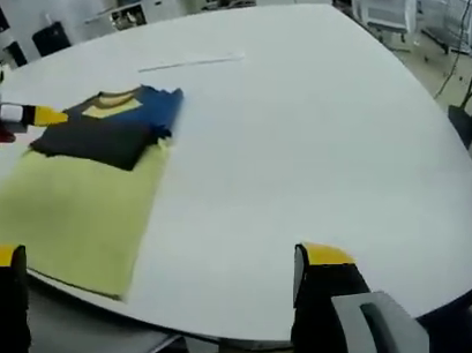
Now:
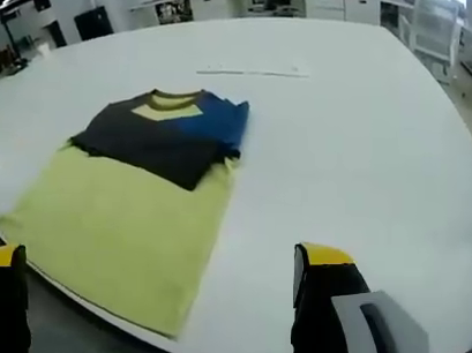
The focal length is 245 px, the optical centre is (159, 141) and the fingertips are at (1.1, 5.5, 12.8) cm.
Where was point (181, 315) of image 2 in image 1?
[125, 278]
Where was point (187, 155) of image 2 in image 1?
[126, 141]
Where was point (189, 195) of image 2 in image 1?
[129, 174]
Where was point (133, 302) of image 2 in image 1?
[83, 272]
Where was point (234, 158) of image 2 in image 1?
[167, 137]
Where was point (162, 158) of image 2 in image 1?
[105, 148]
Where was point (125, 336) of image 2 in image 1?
[75, 301]
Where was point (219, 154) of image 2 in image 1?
[153, 136]
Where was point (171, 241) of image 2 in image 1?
[114, 215]
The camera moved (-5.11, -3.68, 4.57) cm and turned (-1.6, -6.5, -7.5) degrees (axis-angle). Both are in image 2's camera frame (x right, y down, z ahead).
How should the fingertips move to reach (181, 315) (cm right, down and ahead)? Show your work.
Same point in image 1: (125, 278)
Lens distortion: too large to triangulate
Depth ~ 20.1 cm
Right of the camera ~ 2.2 cm
Down from the camera ~ 17.6 cm
Offset = (right, down, depth) - fingertips = (2.2, 17.6, 20.1) - (1.1, 5.5, 12.8) = (1.1, 12.1, 7.3) cm
Between the fingers? no
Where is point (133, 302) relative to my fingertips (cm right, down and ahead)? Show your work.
Same point in image 1: (83, 272)
Lens distortion: too large to triangulate
Depth ~ 22.4 cm
Right of the camera ~ -2.8 cm
Down from the camera ~ 17.6 cm
Offset = (right, down, depth) - fingertips = (-2.8, 17.6, 22.4) - (1.1, 5.5, 12.8) = (-3.9, 12.1, 9.6) cm
Between the fingers? no
